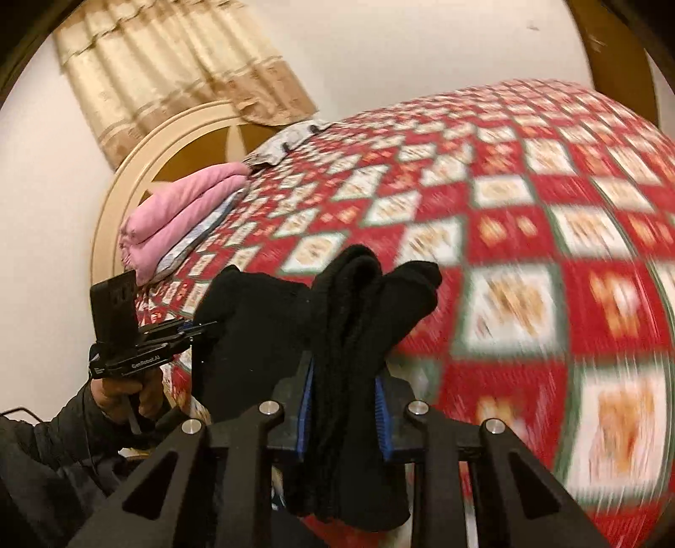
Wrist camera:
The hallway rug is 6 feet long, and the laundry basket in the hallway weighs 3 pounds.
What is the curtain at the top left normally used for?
It is used to cover a window and block light or give privacy.

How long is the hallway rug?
6 feet.

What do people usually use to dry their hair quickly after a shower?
A hair dryer.

Work out how far the surface at 425,204 is from the camera's viewpoint. [centimeters] Leave out the unit.
34.8

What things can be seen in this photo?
Bed, patterned cover, headboard, curtain, folded pink bedding, black cloth, gripper jaws, a person's hand, handheld device.

In this image, which is closer: the pillow at 291,139 or the surface at 320,165?
surface at 320,165

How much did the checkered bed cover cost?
Can't tell from the photo.

